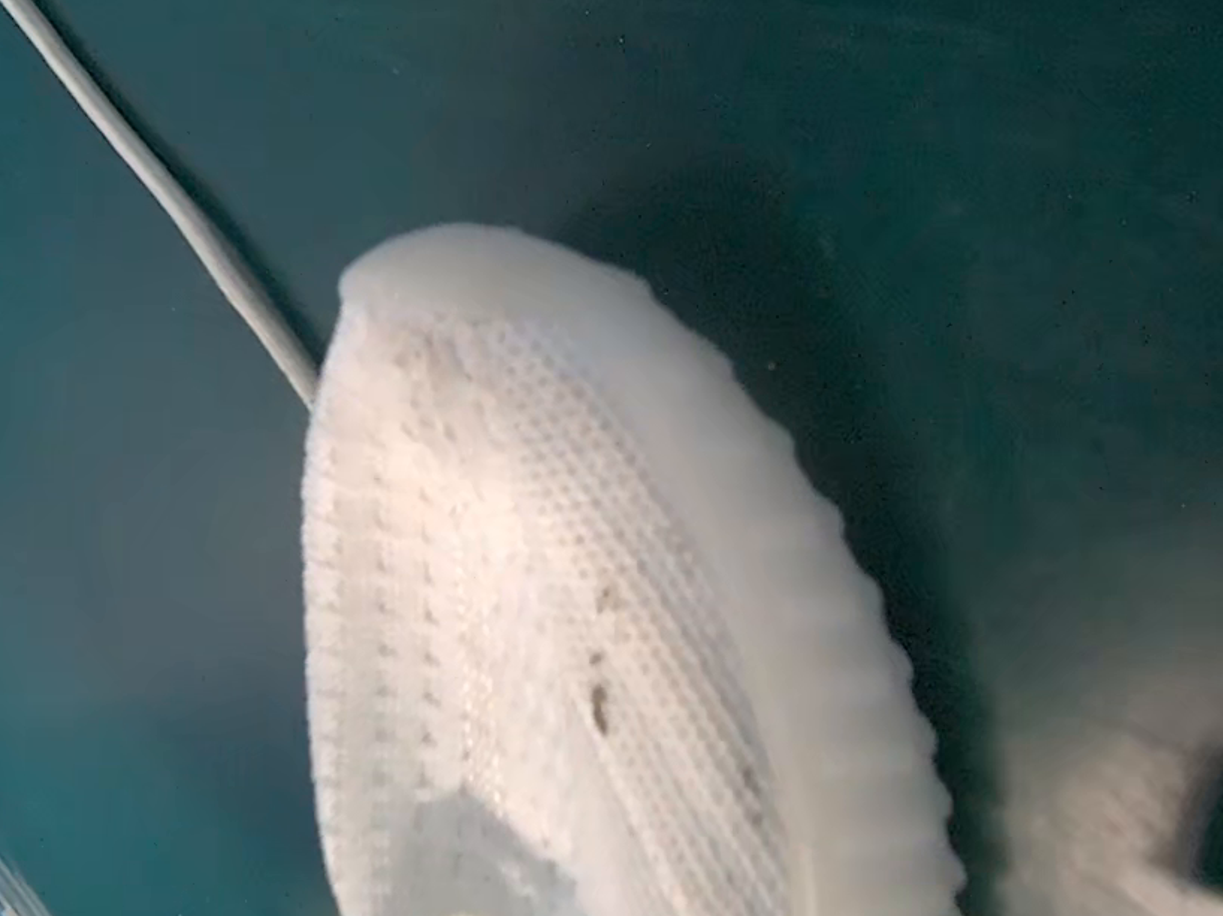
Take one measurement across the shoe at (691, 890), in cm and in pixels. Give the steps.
True size ≈ 8.4 cm
Opposite edges: (329, 875), (956, 902)
Apparent size = √((956 − 329)² + (902 − 875)²) = 628 px
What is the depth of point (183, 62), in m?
0.181
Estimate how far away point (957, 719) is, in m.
0.113
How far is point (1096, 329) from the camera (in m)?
0.089
